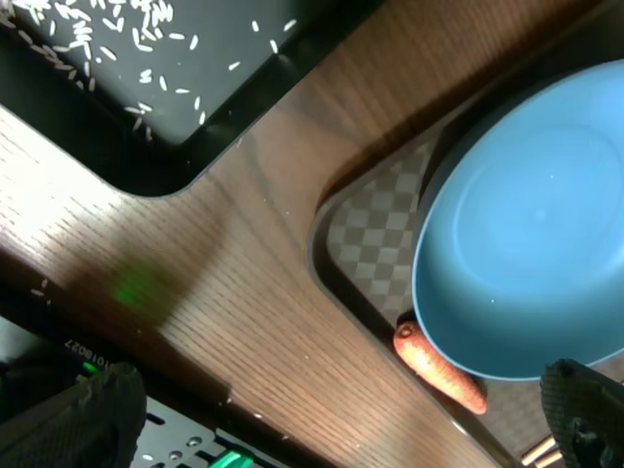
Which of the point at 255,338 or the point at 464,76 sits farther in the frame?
the point at 255,338

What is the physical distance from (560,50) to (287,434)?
335 millimetres

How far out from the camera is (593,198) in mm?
261

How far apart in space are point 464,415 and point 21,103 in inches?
14.88

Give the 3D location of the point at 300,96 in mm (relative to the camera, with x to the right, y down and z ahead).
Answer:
(-5, -70, 216)

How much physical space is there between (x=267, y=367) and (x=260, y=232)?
0.113m

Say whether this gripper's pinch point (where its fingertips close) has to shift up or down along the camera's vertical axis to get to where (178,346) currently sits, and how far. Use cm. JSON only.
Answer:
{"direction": "down", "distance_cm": 4.2}

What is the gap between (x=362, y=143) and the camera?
232 millimetres

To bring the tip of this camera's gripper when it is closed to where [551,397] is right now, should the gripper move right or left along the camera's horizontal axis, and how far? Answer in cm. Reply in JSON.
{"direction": "right", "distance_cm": 4.6}

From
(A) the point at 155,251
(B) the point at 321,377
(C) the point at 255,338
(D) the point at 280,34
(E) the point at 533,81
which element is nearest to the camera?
(D) the point at 280,34

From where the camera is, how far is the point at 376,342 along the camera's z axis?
0.292 meters

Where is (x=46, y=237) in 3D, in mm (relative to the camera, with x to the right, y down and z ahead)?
(-146, 2, 242)

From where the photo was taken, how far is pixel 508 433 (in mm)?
388

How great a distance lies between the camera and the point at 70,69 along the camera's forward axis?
0.199 metres

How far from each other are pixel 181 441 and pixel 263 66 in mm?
253

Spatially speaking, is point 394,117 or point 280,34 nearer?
point 280,34

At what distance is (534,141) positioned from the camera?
0.237 m

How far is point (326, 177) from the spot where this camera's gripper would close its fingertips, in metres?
0.159

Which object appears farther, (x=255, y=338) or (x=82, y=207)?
(x=255, y=338)

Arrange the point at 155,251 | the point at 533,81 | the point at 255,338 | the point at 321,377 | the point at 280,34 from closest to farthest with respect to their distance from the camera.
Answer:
the point at 280,34
the point at 533,81
the point at 155,251
the point at 255,338
the point at 321,377

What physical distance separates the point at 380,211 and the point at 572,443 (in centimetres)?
18.4

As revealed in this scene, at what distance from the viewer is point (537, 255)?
0.279 metres

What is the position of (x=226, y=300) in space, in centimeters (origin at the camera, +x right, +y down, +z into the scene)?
(-5.4, 4.3, 27.6)

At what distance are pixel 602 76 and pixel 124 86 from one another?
0.782 ft

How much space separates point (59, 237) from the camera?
0.795 ft

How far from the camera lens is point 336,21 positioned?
0.195 m

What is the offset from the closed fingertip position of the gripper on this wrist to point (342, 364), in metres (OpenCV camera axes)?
(0.018, 0.065, 0.222)
